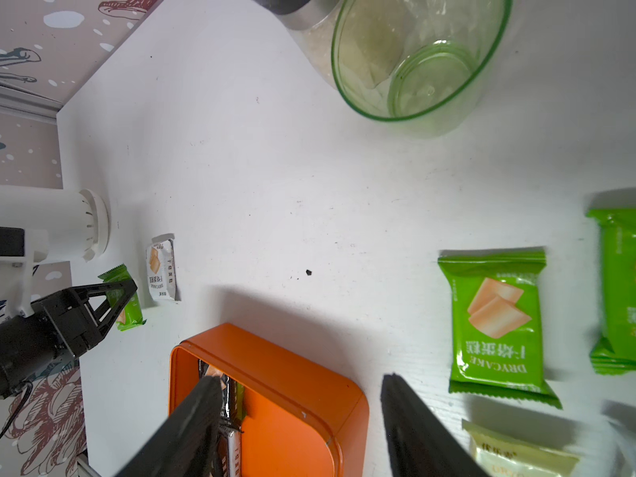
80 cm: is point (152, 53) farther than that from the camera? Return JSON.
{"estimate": false}

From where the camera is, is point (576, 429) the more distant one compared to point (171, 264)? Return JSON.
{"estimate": false}

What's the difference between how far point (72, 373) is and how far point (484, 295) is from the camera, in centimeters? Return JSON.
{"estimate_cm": 38.9}

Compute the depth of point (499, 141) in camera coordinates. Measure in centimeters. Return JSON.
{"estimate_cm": 17.2}

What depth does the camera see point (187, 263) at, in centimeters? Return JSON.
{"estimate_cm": 32.4}

